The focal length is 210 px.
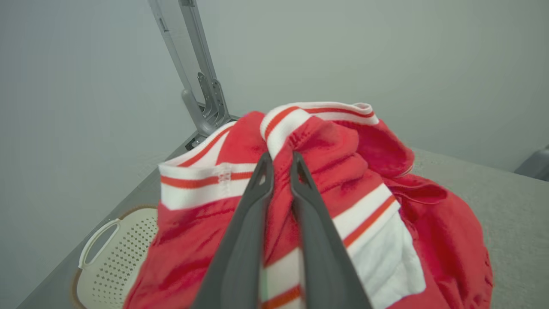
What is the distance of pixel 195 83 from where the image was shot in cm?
73.4

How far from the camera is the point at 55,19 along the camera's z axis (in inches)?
14.35

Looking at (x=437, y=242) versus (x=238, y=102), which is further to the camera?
(x=238, y=102)

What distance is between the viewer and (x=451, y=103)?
48.2 centimetres

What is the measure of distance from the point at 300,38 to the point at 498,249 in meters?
0.56

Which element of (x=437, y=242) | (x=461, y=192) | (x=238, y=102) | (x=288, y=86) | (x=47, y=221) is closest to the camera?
(x=437, y=242)

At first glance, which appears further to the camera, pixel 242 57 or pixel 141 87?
pixel 242 57

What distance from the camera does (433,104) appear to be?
0.50m

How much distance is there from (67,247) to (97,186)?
6.36 inches

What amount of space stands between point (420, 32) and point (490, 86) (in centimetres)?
19.1

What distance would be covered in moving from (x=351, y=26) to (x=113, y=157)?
68.2cm

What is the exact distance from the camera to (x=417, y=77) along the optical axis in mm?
483

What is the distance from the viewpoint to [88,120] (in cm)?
46.2

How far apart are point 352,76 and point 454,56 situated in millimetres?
215

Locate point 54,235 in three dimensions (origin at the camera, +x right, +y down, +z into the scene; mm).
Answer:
(-508, 205, 455)

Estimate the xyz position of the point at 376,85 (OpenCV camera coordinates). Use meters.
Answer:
(0.269, -0.162, 0.541)

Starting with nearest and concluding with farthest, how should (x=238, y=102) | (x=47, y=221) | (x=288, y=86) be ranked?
(x=47, y=221), (x=288, y=86), (x=238, y=102)

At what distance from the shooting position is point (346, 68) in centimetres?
55.0

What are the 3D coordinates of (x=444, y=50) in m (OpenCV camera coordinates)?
(0.360, -0.205, 0.426)

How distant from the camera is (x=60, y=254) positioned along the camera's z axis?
0.47m

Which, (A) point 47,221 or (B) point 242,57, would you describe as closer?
(A) point 47,221

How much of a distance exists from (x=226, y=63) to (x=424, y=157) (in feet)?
2.17

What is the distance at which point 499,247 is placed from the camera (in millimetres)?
198
